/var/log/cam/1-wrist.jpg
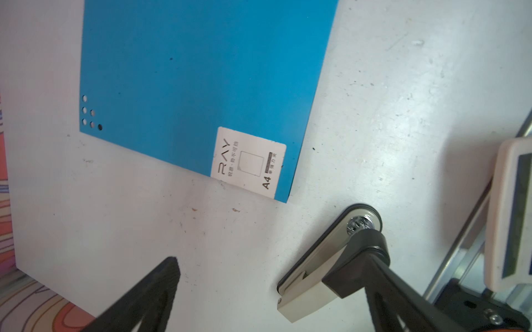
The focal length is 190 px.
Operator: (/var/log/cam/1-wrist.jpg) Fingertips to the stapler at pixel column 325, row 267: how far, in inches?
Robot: 4.8 inches
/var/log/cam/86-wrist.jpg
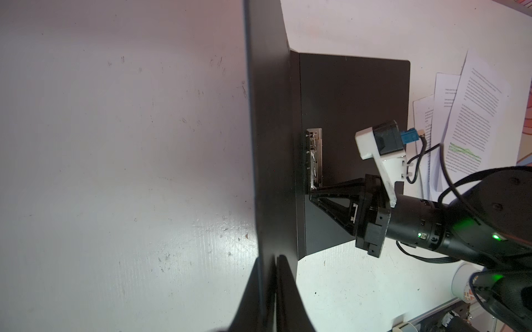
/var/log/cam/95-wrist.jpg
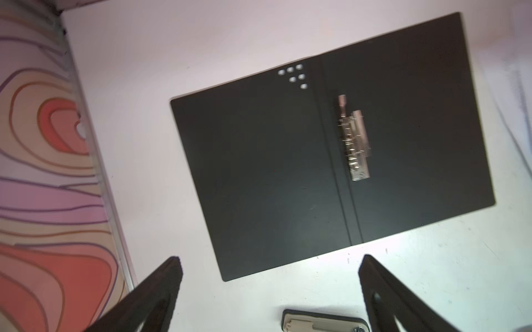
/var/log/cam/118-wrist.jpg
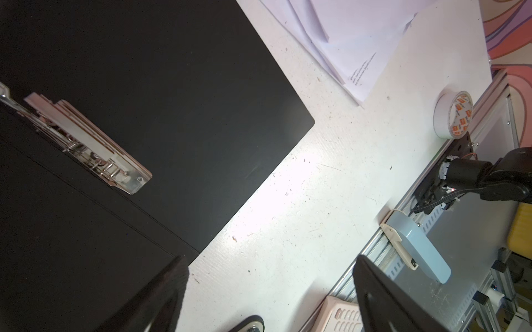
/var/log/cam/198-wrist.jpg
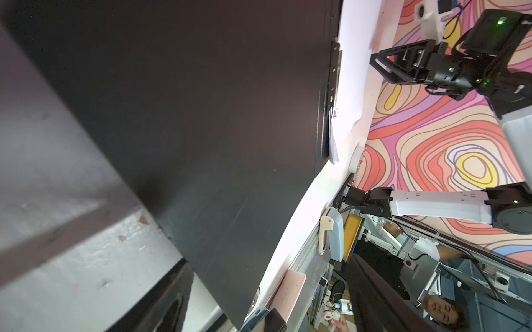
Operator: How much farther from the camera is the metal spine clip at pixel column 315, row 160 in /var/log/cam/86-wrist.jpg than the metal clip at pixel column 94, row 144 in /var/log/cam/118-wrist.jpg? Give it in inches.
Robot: 5.1 inches
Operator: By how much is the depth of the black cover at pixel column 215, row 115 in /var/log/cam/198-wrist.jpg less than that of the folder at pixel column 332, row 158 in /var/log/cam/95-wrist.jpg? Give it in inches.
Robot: 8.2 inches
